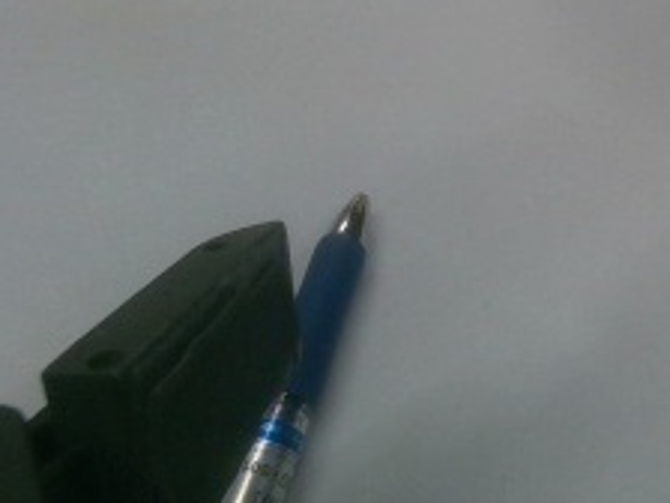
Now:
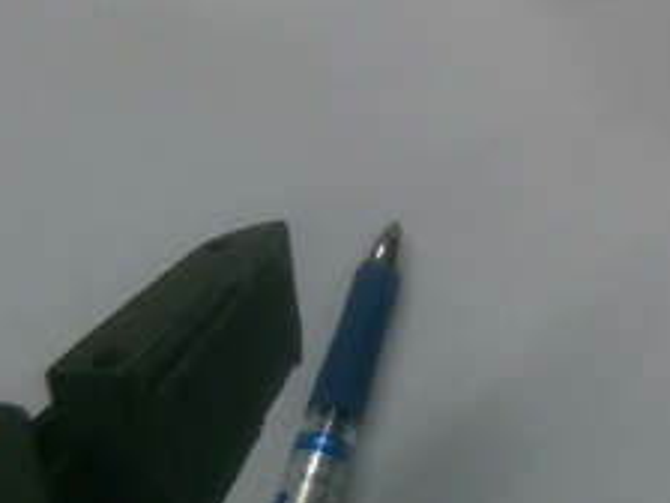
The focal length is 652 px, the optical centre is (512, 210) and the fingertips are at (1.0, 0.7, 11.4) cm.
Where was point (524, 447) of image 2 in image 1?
[497, 437]
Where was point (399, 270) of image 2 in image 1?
[364, 246]
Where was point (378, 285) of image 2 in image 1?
[340, 261]
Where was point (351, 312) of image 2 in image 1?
[309, 289]
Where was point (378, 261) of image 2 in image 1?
[341, 235]
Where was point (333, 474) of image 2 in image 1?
[280, 464]
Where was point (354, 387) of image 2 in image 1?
[309, 371]
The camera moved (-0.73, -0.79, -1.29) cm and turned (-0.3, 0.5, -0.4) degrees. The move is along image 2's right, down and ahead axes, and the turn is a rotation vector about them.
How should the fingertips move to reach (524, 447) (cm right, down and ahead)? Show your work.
Match in image 1: (497, 437)
Lens distortion: small
Corrected for the turn = (497, 437) rotated by (0.3, -0.5, 0.4) degrees = (490, 433)
Parallax in x = 490 - 524 = -34 px
Pixels from centre = 490 - 512 = -22 px
Depth = (focal length * move right - pixels from centre * move ahead) / parallax = (652 * (-0.73) - (-22) * (-1.29)) / (-34) = (-475.96 - 28.38) / (-34) = -504.34 / (-34) = 14.8 cm
Right of the camera = (x - centre x) * depth / focal length = (524 - 512) * 14.8 / 652 = 0.3 cm
Down from the camera = (y - centre y) * depth / focal length = (447 - 210) * 14.8 / 652 = 5.4 cm
From the fingertips = (right, down, depth) - fingertips = (0.3, 5.4, 14.8) - (1.0, 0.7, 11.4) = (-0.7, 4.7, 3.4) cm
Between the fingers? no
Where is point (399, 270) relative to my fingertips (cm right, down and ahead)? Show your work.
Match in image 1: (364, 246)
Lens distortion: small
Corrected for the turn = (364, 246) rotated by (0.3, -0.5, 0.4) degrees = (358, 242)
Parallax in x = 358 - 399 = -41 px
Pixels from centre = 358 - 512 = -154 px
Depth = (focal length * move right - pixels from centre * move ahead) / parallax = (652 * (-0.73) - (-154) * (-1.29)) / (-41) = (-475.96 - 198.66) / (-41) = -674.62 / (-41) = 16.5 cm
Right of the camera = (x - centre x) * depth / focal length = (399 - 512) * 16.5 / 652 = -2.9 cm
Down from the camera = (y - centre y) * depth / focal length = (270 - 210) * 16.5 / 652 = 1.5 cm
From the fingertips = (right, down, depth) - fingertips = (-2.9, 1.5, 16.5) - (1.0, 0.7, 11.4) = (-3.9, 0.8, 5.1) cm
Between the fingers? no
